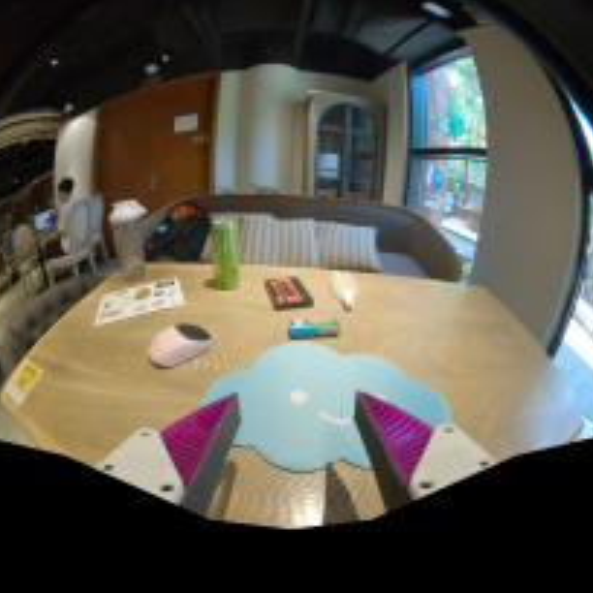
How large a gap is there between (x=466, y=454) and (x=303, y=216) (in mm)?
1569

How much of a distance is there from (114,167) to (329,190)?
117.19 inches

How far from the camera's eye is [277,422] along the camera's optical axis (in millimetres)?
263

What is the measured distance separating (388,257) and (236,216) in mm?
931

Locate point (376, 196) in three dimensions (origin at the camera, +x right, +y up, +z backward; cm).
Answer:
(88.2, 110.2, -255.0)

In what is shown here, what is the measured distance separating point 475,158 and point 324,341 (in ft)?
5.610

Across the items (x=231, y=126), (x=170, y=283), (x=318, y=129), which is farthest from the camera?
(x=231, y=126)

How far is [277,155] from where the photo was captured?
8.523 ft

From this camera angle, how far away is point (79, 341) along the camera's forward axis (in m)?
0.346

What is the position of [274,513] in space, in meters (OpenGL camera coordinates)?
(-0.018, -0.197, -0.165)

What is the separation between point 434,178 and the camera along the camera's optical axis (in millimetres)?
1772

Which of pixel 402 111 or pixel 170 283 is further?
pixel 402 111

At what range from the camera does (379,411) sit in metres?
0.126

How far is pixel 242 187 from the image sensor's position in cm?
272.9

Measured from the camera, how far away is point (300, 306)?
50.2 centimetres

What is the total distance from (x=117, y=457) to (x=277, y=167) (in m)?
3.023

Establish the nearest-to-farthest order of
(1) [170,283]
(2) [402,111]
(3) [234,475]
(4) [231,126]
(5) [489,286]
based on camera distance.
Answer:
(3) [234,475] → (1) [170,283] → (5) [489,286] → (2) [402,111] → (4) [231,126]

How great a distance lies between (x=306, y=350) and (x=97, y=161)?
4.047 meters

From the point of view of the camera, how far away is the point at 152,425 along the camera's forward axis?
0.235 metres

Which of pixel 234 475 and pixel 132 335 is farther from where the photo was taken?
pixel 132 335

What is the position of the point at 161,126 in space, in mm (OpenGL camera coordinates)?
(-1752, 2239, -2390)

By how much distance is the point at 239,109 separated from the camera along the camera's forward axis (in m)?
2.375

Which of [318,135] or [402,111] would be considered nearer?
[402,111]
